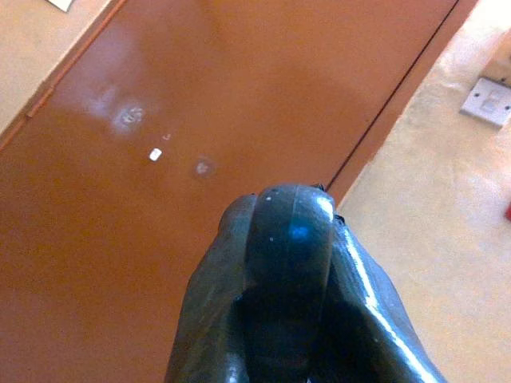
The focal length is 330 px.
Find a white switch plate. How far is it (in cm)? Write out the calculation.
Pixel: (489, 101)
Endpoints: (483, 119), (496, 82)
Span in the image = √((496 - 483)² + (119 - 82)²) = 39 px
Physical span ≈ 8.5 cm
Distance from the camera = focal length · physical span / span in the image = 330 · 8.5 / 39 = 71.9 cm
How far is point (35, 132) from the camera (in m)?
0.859
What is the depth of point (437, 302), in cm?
61.8
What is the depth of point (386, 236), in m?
0.665
